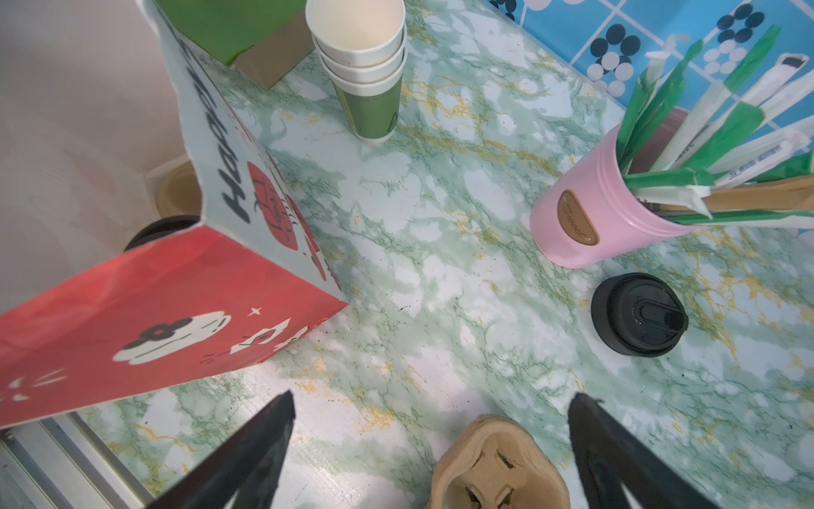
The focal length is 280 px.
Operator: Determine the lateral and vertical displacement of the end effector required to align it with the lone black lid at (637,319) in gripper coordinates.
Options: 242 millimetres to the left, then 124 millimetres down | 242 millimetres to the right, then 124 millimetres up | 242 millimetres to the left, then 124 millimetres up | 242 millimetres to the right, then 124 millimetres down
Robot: 242 millimetres to the right, then 124 millimetres down
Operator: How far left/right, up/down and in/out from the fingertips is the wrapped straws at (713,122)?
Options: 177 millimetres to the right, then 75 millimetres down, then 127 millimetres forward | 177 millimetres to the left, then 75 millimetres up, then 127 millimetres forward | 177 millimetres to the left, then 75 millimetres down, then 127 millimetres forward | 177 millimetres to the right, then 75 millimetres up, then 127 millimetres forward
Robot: 177 millimetres to the right, then 75 millimetres up, then 127 millimetres forward
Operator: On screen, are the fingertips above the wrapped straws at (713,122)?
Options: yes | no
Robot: no
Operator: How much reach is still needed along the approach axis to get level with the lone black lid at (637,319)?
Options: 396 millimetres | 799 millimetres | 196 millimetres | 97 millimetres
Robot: 196 millimetres
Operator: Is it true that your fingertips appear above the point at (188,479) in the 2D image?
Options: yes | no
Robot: yes
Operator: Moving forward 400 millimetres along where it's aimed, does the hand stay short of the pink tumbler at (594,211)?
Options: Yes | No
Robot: No
